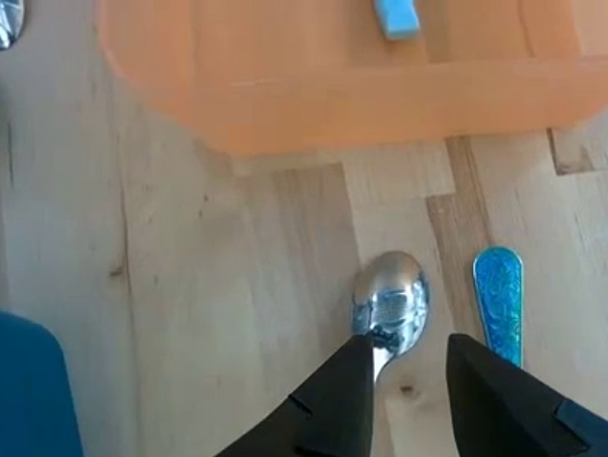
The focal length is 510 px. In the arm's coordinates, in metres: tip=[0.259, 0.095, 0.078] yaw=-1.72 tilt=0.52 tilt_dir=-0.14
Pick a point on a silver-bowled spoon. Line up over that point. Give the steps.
Silver-bowled spoon: at (392, 298)
Going straight down, the gripper lands at: (403, 359)
Offset right in the image ≈ -0.005 m
Offset up in the image ≈ 0.024 m
Image right, in the arm's axes = (cos(yaw), sin(yaw)) = (cos(-1.72), sin(-1.72)) = (-0.149, -0.989)
Image up, in the arm's axes = (-sin(yaw), cos(yaw)) = (0.989, -0.149)
Move = offset right * image right + offset up * image up = -0.005 * (-0.149, -0.989) + 0.024 * (0.989, -0.149) = (0.024, 0.001) m
Goal = tip + move = (0.259, 0.095) + (0.024, 0.001) = (0.283, 0.096) m
Length of the move = sqrt(0.024^2 + 0.001^2) = 0.024 m
Already lined up (within 0.02 m)? 0.024 >= 0.02, so no
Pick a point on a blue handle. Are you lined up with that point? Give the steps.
Blue handle: at (498, 302)
Going straight down, the gripper lands at: (403, 359)
Offset right in the image ≈ 0.038 m
Offset up in the image ≈ 0.022 m
Image right, in the arm's axes = (cos(yaw), sin(yaw)) = (cos(-1.72), sin(-1.72)) = (-0.149, -0.989)
Image up, in the arm's axes = (-sin(yaw), cos(yaw)) = (0.989, -0.149)
Move = offset right * image right + offset up * image up = 0.038 * (-0.149, -0.989) + 0.022 * (0.989, -0.149) = (0.016, -0.041) m
Goal = tip + move = (0.259, 0.095) + (0.016, -0.041) = (0.275, 0.054) m
Length of the move = sqrt(0.016^2 + (-0.041)^2) = 0.044 m
Lined up (within 0.02 m)? 0.044 >= 0.02, so no
